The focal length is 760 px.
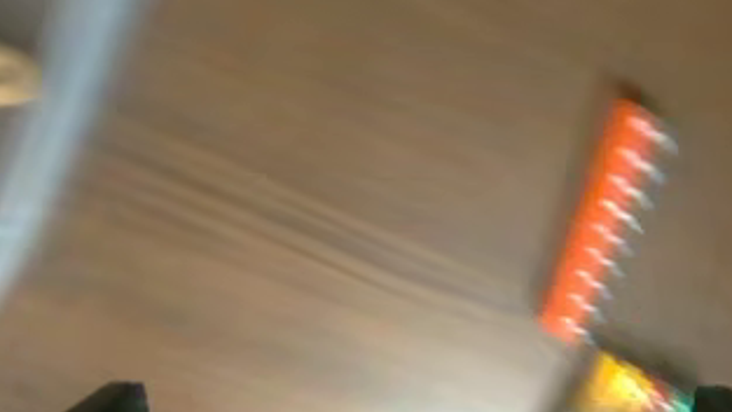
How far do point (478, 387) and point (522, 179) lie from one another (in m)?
0.111

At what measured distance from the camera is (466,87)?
369mm

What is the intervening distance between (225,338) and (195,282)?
0.106 ft

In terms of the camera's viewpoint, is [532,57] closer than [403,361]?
Yes

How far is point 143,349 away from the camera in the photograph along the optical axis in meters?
0.388

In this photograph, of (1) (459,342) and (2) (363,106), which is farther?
(1) (459,342)

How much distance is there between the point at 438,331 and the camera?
0.393m

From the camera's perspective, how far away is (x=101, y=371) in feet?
1.279

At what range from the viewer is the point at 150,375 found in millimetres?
391

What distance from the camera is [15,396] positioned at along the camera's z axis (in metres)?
0.390

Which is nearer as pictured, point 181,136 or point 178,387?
point 181,136

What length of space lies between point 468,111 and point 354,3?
7.7 centimetres

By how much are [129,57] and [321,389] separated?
189 millimetres

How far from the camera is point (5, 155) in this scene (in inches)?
14.40

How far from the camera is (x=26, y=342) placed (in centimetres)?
38.5

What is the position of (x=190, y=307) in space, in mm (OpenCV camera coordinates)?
(-86, 49, 385)

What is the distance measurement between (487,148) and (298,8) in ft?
0.377

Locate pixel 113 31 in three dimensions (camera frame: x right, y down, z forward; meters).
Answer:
(-0.118, -0.082, 0.357)

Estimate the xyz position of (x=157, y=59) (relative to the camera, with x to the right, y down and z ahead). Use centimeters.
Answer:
(-9.8, -7.0, 36.0)

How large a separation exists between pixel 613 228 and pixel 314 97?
6.38 inches

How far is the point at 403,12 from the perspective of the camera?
0.360 meters
